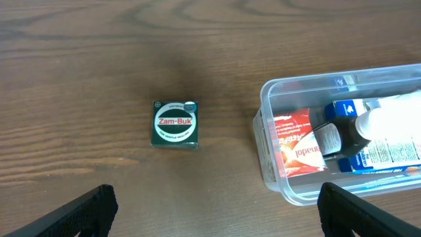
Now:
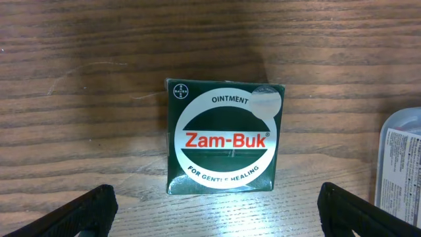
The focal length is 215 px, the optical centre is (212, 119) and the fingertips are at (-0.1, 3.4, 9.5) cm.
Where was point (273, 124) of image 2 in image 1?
[194, 114]
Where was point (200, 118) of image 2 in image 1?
[164, 113]
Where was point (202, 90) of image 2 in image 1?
[165, 103]
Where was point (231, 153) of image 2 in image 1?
[177, 126]
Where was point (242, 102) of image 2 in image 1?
[180, 107]
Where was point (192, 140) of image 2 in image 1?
[161, 121]
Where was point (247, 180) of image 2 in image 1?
[184, 137]
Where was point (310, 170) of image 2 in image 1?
[223, 145]
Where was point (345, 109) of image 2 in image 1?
[234, 116]
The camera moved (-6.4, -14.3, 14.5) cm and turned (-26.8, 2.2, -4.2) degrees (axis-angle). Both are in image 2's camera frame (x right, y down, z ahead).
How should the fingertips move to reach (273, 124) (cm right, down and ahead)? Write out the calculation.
Same point in image 1: (194, 114)
Lens distortion: small
With the camera's turn undone = (194, 114) rotated by (26.8, -2.2, 4.2) degrees = (187, 2)
Shift in y = 2 - 124 = -122 px
Pixels from centre = 2 - 119 = -117 px
Depth = (focal length × move down - pixels from centre × move ahead) / shift = (215 × (-14.3) - (-117) × 14.5) / (-122) = (-3074.5 - (-1696.5)) / (-122) = -1378 / (-122) = 11.3 cm
Right of the camera = (x - centre x) × depth / focal length = (273 - 212) × 11.3 / 215 = 3.2 cm
Down from the camera = (y - centre y) × depth / focal length = (124 - 119) × 11.3 / 215 = 0.3 cm
Offset = (right, down, depth) - fingertips = (3.2, 0.3, 11.3) - (-0.1, 3.4, 9.5) = (3.3, -3.1, 1.8) cm
Between the fingers? no
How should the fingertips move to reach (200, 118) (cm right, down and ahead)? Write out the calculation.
Same point in image 1: (164, 113)
Lens distortion: small
With the camera's turn undone = (164, 113) rotated by (26.8, -2.2, 4.2) degrees = (152, -3)
Shift in y = -3 - 118 = -121 px
Pixels from centre = -3 - 119 = -122 px
Depth = (focal length × move down - pixels from centre × move ahead) / shift = (215 × (-14.3) - (-122) × 14.5) / (-121) = (-3074.5 - (-1769)) / (-121) = -1305.5 / (-121) = 10.8 cm
Right of the camera = (x - centre x) × depth / focal length = (200 - 212) × 10.8 / 215 = -0.6 cm
Down from the camera = (y - centre y) × depth / focal length = (118 - 119) × 10.8 / 215 = -0.1 cm
Offset = (right, down, depth) - fingertips = (-0.6, -0.1, 10.8) - (-0.1, 3.4, 9.5) = (-0.5, -3.5, 1.3) cm
Between the fingers? no
